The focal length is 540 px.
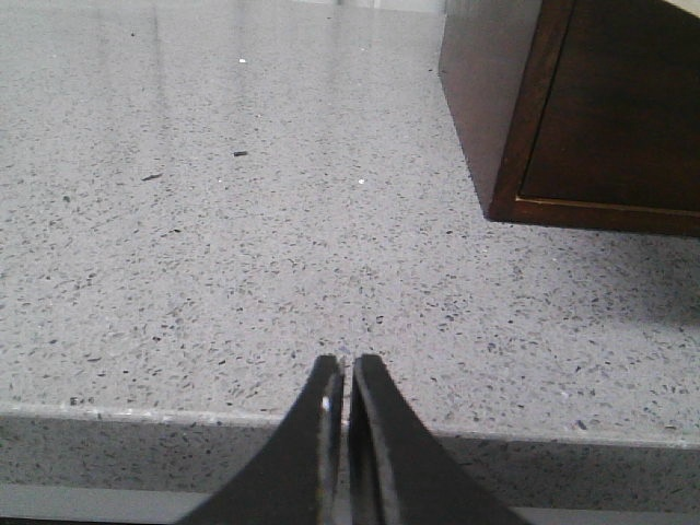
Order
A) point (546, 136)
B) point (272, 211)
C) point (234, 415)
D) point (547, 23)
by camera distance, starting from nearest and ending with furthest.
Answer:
1. point (234, 415)
2. point (547, 23)
3. point (546, 136)
4. point (272, 211)

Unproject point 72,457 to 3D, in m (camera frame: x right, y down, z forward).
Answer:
(-0.088, 0.069, 0.172)

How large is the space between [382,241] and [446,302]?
0.155ft

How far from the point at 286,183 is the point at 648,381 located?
0.615 ft

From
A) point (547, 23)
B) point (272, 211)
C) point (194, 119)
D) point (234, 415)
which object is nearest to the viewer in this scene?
point (234, 415)

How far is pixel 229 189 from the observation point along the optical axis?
0.278 meters

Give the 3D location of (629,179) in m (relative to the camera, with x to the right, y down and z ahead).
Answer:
(0.130, -0.028, 0.254)

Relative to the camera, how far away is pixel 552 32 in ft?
0.714

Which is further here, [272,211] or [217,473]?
[272,211]

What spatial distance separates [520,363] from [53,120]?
0.992ft

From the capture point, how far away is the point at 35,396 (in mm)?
167

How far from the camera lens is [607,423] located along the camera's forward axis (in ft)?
0.568

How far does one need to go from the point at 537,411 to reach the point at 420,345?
44 millimetres

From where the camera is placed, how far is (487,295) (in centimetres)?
22.1

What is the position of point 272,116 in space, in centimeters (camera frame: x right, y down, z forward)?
(-5.3, -8.4, 36.6)

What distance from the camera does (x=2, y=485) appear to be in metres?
0.181

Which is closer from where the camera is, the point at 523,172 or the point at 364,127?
the point at 523,172

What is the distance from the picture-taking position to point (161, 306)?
202 mm

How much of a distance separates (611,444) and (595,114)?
0.138 metres

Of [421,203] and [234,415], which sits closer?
[234,415]

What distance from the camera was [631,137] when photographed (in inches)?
9.50

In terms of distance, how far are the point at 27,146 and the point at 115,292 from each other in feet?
0.487

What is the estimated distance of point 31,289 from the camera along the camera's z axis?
0.206 meters
